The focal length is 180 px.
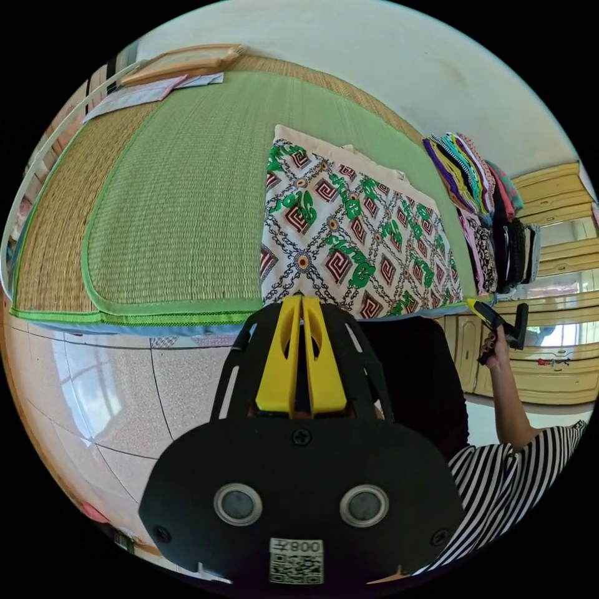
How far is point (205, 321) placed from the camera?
0.730 ft

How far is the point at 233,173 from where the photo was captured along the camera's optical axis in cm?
24.8

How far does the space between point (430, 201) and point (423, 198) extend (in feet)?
0.164

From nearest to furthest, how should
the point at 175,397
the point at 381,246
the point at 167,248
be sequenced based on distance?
the point at 167,248
the point at 381,246
the point at 175,397

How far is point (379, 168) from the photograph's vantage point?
373 millimetres

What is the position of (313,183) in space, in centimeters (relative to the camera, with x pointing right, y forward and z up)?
(2.2, 28.6, 22.6)

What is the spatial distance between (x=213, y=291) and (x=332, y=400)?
0.220 meters

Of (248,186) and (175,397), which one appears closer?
(248,186)

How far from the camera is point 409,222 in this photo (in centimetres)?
40.4

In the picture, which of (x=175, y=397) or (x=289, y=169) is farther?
(x=175, y=397)

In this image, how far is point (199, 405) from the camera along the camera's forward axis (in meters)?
0.762

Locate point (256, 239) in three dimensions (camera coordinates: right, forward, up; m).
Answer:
(-0.070, 0.256, 0.099)

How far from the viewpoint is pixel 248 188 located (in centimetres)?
25.8

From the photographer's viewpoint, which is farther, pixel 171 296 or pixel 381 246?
pixel 381 246

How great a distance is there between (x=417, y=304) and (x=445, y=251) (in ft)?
0.956

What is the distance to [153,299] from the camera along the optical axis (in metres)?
0.194

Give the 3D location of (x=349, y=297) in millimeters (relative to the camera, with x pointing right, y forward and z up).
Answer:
(79, 288, 11)

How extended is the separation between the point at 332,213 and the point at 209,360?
0.860 m

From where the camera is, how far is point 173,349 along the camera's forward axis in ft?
2.444

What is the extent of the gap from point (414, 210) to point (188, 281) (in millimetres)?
594

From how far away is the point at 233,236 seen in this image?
243mm

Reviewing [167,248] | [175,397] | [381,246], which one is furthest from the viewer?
[175,397]

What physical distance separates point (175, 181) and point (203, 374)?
859 millimetres
